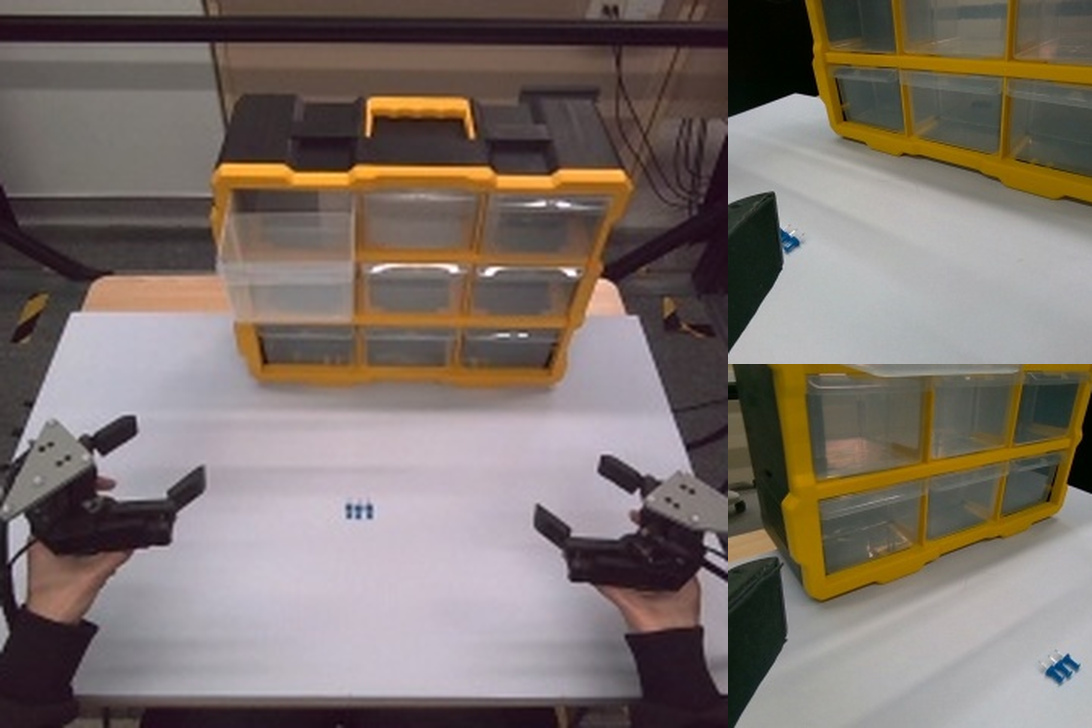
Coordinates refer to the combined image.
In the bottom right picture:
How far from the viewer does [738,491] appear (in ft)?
6.209

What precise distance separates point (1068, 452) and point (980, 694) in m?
0.361

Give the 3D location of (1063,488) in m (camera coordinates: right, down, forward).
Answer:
(0.222, -0.083, 0.508)

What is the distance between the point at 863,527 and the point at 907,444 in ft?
0.293

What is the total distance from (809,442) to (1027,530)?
1.096ft

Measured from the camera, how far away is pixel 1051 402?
423 millimetres

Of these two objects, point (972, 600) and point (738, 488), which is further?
point (738, 488)

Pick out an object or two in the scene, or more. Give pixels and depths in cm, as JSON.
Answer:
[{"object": "organizer", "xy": [917, 459], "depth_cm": 34.5}]

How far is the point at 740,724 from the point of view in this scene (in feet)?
0.780

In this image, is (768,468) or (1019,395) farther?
(1019,395)

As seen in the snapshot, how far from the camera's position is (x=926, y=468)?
34.9 centimetres

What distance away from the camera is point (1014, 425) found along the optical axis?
0.402 metres

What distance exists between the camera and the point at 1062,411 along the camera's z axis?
1.455ft

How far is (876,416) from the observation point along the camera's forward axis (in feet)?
0.988

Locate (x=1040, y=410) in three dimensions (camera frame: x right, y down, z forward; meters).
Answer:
(0.156, -0.162, 0.419)

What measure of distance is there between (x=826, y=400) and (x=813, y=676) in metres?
0.212

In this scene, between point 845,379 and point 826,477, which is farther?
point 826,477

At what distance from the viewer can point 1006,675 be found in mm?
281
